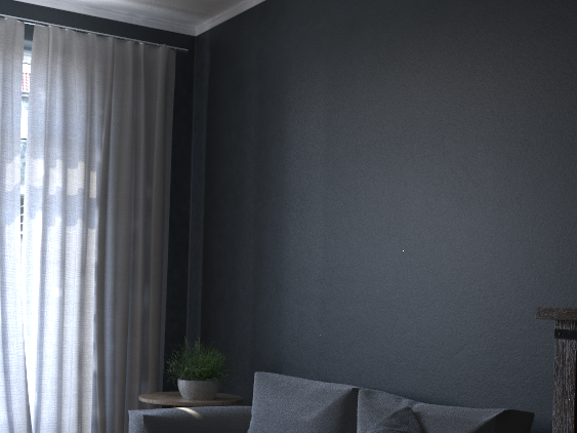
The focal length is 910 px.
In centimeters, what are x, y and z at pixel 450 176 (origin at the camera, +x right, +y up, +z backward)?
(71, 17, -402)

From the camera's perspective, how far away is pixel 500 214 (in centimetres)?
376

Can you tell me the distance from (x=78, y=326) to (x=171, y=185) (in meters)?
1.18

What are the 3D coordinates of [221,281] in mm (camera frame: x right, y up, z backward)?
(-420, -410, -5704)

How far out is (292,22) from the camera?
17.1 ft

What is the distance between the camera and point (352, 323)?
4.54 m

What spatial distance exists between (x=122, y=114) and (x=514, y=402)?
10.5 ft

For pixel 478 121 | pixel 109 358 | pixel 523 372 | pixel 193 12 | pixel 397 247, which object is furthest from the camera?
pixel 193 12

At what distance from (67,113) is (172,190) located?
3.01 ft

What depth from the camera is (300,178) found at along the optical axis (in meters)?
5.03

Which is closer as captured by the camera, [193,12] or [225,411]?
[225,411]

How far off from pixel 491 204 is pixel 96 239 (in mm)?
2699

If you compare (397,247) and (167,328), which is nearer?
(397,247)

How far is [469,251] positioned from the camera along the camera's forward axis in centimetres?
388

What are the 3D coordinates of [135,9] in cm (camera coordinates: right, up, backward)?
(-97, 131, -589)

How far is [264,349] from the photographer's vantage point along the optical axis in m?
5.21

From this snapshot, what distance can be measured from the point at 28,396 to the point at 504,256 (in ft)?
9.84

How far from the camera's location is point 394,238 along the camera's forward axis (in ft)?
14.2

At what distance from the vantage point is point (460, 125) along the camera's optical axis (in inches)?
157

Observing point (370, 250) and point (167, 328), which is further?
point (167, 328)

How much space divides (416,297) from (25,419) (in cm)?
251

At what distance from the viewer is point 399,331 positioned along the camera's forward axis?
4.23 m

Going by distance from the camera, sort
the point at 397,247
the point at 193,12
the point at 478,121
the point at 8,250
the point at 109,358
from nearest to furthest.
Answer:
the point at 478,121 < the point at 397,247 < the point at 8,250 < the point at 109,358 < the point at 193,12
